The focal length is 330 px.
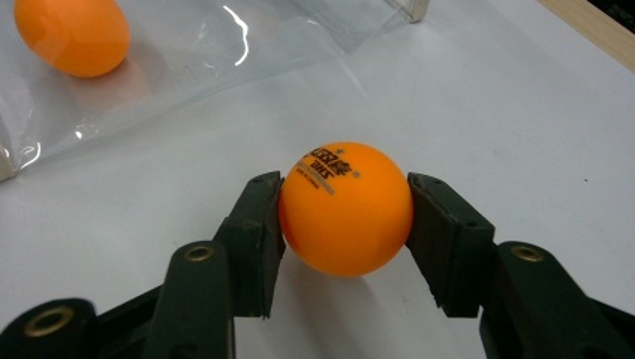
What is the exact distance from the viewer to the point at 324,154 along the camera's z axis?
0.08 m

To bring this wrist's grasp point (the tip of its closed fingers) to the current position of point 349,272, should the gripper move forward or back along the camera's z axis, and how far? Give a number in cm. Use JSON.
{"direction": "back", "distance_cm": 3.4}

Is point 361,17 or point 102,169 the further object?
point 361,17

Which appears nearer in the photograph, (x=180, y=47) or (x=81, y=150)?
(x=81, y=150)

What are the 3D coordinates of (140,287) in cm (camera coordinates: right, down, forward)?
(-6.4, 4.0, 11.7)

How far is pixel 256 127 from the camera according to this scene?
0.16 m

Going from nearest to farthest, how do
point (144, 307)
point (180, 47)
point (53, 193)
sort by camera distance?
point (144, 307) < point (53, 193) < point (180, 47)

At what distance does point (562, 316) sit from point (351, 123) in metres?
0.13

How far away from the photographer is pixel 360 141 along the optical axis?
0.528 feet

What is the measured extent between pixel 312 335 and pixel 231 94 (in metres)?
0.12

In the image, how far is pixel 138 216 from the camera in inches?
5.08

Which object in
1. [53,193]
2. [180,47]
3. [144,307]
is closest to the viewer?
[144,307]

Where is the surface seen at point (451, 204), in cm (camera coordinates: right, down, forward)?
(3.1, 0.6, 7.5)

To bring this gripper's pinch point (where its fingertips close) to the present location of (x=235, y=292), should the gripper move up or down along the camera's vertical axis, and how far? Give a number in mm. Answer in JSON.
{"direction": "down", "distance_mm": 18}

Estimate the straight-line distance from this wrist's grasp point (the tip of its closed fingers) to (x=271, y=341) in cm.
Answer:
5.7

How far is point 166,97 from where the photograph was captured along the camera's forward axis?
156 millimetres

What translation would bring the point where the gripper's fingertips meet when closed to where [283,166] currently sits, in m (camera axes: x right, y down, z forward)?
(-0.024, -0.012, 0.036)

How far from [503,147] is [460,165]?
0.03 meters

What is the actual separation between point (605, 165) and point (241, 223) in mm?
207

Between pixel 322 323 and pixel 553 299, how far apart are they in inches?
3.30

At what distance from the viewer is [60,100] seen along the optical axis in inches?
5.76

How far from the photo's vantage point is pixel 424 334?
12.4 cm

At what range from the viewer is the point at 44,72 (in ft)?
0.50

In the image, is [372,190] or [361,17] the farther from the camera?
[361,17]

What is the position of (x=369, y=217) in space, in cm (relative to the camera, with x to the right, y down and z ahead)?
(1.1, 0.8, 7.0)

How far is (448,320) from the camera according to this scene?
0.13 meters

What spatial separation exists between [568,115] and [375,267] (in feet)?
0.61
